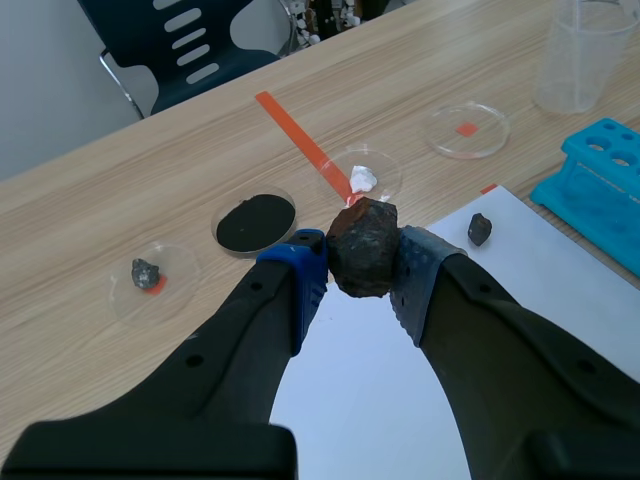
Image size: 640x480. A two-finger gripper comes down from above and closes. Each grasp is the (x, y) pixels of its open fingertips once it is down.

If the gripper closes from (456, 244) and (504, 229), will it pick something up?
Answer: Yes

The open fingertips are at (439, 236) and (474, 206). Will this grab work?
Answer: No

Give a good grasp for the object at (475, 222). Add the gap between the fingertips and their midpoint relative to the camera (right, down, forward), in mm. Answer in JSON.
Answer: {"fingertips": [[456, 229], [501, 240]], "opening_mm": 40, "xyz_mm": [140, -11, 355]}

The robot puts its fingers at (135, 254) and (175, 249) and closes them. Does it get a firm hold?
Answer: No

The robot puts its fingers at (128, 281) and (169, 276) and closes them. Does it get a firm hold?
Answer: Yes

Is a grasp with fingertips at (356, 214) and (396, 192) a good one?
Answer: No

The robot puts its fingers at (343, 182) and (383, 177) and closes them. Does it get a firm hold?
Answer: Yes

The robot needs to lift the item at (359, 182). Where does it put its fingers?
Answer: [[341, 184], [386, 179]]

